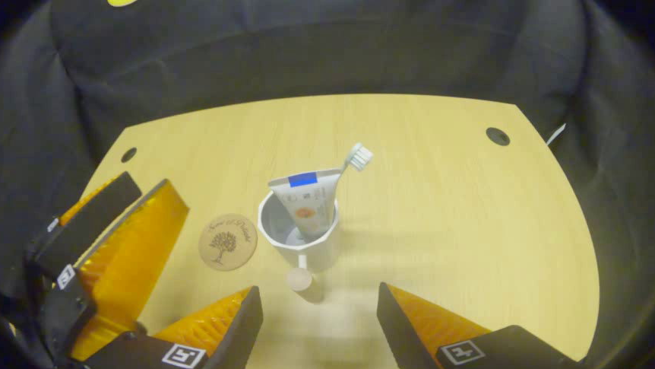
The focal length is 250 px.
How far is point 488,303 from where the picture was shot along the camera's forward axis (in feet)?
0.696

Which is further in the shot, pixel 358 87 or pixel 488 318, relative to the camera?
pixel 358 87

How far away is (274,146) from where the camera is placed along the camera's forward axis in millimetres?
429

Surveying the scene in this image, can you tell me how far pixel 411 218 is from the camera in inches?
11.97

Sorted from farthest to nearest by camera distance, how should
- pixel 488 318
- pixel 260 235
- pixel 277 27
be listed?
1. pixel 277 27
2. pixel 260 235
3. pixel 488 318

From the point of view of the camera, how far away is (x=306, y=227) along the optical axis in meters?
0.200

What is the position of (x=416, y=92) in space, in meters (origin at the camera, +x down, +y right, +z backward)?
(-0.261, 0.222, -0.540)

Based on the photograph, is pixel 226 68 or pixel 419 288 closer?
pixel 419 288

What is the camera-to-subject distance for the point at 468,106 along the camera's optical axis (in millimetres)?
460

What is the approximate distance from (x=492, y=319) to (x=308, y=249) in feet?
0.800

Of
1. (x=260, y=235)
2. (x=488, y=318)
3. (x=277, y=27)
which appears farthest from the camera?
(x=277, y=27)

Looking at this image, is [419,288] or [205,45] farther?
[205,45]

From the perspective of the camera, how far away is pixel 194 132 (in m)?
0.497

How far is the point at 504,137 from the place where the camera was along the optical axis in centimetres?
38.6

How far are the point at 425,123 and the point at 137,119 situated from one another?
879mm

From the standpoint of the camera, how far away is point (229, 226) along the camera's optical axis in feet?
1.064

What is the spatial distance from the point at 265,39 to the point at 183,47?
0.775 feet

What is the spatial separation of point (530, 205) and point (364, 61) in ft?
1.557

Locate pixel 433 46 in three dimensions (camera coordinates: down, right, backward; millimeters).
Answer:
(-363, 244, -437)

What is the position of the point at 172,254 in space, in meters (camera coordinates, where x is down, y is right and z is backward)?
(0.116, -0.232, -0.299)

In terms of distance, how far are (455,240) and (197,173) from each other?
43.9 centimetres

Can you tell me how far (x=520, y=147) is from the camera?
36.4 centimetres

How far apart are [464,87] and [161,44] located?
818mm
